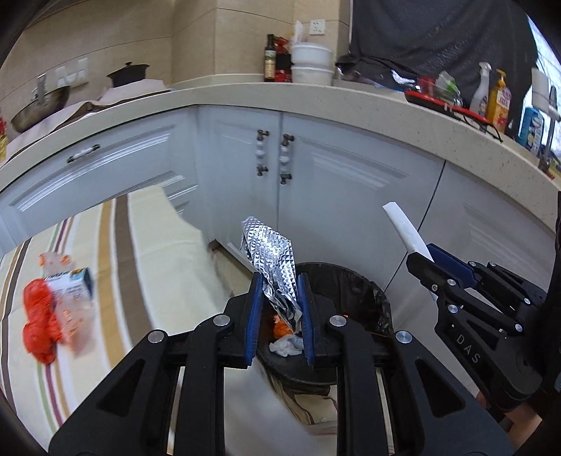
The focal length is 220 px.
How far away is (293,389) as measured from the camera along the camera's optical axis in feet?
1.073

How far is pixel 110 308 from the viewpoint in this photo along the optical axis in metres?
0.161

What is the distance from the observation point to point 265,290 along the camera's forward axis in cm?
11.6

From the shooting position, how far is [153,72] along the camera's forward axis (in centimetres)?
79.5

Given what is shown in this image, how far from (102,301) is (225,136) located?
0.559 meters

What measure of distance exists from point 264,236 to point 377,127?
266 millimetres

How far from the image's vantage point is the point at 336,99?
0.302 metres

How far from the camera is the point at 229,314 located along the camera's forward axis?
0.282 ft

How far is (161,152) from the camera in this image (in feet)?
2.039

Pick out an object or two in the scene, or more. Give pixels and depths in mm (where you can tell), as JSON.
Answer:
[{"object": "curved counter", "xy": [316, 98], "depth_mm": 328}, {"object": "small carton", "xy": [75, 284]}, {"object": "crumpled silver foil wrapper", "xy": [270, 253], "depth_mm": 129}, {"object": "black-lined trash bin", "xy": [372, 291], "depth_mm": 406}, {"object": "white packet", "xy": [403, 228], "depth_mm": 160}, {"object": "orange bag", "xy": [39, 319]}]

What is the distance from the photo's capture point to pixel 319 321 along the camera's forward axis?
82 mm

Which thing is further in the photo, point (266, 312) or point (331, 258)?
point (331, 258)

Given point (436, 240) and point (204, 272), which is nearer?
point (204, 272)

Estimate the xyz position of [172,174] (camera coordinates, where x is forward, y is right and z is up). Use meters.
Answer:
(0.699, -0.396, 0.190)

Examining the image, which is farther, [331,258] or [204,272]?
[331,258]

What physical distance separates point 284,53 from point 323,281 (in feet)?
2.909

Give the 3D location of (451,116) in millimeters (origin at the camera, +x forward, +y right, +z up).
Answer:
(354, 414, 268)

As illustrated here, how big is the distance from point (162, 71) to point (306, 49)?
80.4 cm
